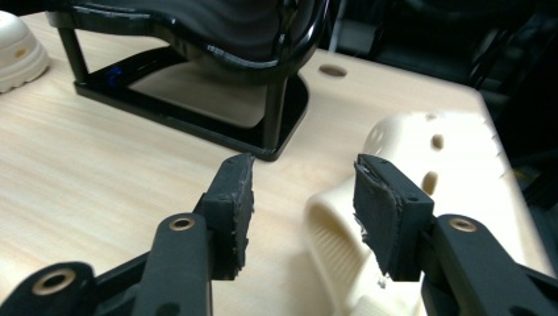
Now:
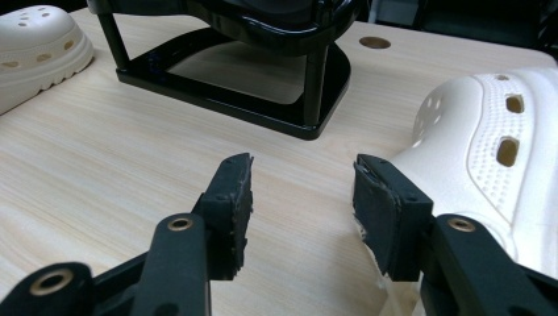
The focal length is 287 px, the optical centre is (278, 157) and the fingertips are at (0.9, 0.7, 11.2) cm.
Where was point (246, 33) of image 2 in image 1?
[212, 61]
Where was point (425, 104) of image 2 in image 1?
[371, 135]
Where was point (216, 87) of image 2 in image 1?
[178, 106]
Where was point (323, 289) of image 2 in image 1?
[277, 305]
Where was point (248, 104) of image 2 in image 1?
[210, 125]
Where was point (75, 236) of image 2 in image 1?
[20, 258]
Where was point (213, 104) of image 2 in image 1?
[176, 123]
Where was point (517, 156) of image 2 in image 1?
[436, 187]
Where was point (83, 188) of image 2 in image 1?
[31, 207]
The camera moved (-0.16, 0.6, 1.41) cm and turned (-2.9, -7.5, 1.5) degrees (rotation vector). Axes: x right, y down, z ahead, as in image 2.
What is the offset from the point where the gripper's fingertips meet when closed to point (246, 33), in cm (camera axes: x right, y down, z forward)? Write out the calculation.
Match in image 1: (212, 61)
Lens distortion: small
With the camera's turn undone = (212, 61) rotated by (2.9, 7.5, -1.5) degrees = (247, 48)
Shift in y = 48 - 33 = 15 px
Pixels from centre = 48 - 157 = -109 px
Depth = (focal length * move down - pixels from centre * move ahead) / shift = (287 * 0.6 - (-109) * 1.41) / 15 = (172.2 - (-153.69)) / 15 = 325.89 / 15 = 21.7 cm
Right of the camera = (x - centre x) * depth / focal length = (246 - 278) * 21.7 / 287 = -2.4 cm
Down from the camera = (y - centre y) * depth / focal length = (33 - 157) * 21.7 / 287 = -9.4 cm
Offset = (right, down, depth) - fingertips = (-2.4, -9.4, 21.7) - (0.9, 0.7, 11.2) = (-3.3, -10.1, 10.5) cm
Between the fingers? no
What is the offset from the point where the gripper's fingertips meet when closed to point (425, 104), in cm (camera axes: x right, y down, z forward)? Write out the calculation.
Match in image 1: (371, 135)
Lens distortion: small, but there's too little parallax to triangulate reliably
Depth ≈ 22.9 cm
Right of the camera = (x - centre x) * depth / focal length = (425 - 278) * 22.9 / 287 = 11.7 cm
Down from the camera = (y - centre y) * depth / focal length = (104 - 157) * 22.9 / 287 = -4.2 cm
Offset = (right, down, depth) - fingertips = (11.7, -4.2, 22.9) - (0.9, 0.7, 11.2) = (10.8, -4.9, 11.7) cm
Between the fingers? no
